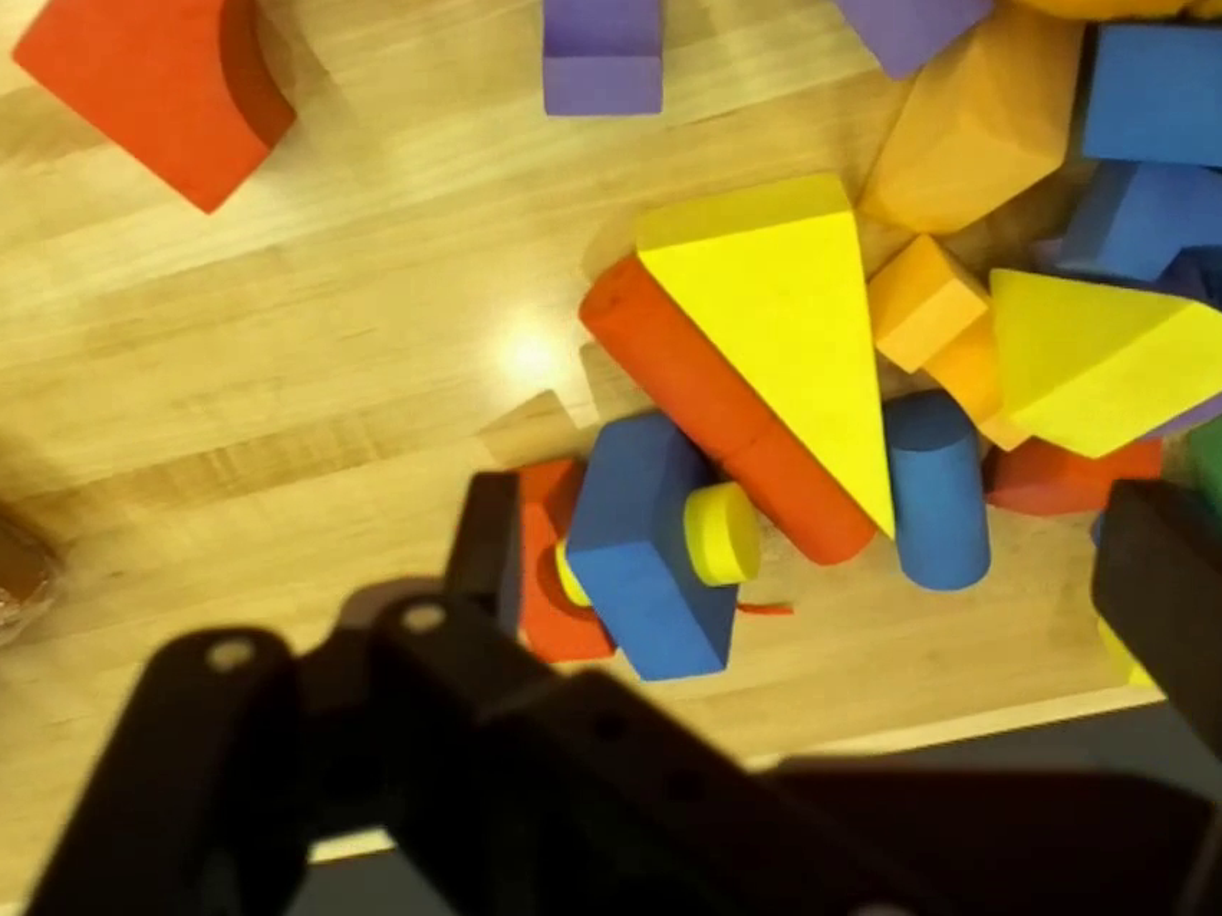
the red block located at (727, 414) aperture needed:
3 centimeters
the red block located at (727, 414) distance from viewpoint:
40 centimeters
